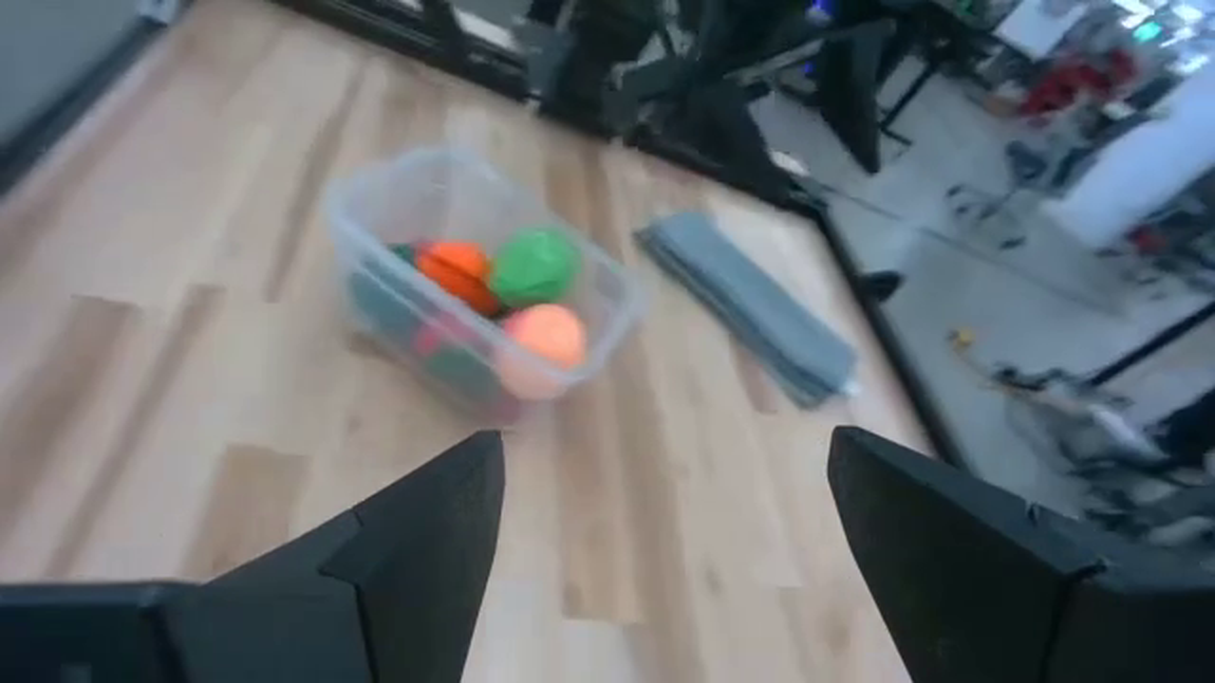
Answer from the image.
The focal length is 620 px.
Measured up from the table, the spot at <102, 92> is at zero millimetres.
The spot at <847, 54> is two hundred forty-eight millimetres above the table.
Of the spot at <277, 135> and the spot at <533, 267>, the spot at <533, 267> is higher.
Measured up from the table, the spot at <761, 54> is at two hundred twenty-seven millimetres.
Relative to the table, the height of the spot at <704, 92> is two hundred six millimetres.
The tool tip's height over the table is two hundred thirty-one millimetres.
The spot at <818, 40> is two hundred forty-five millimetres above the table.
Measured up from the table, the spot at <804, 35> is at two hundred forty-four millimetres.
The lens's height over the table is three hundred nine millimetres.
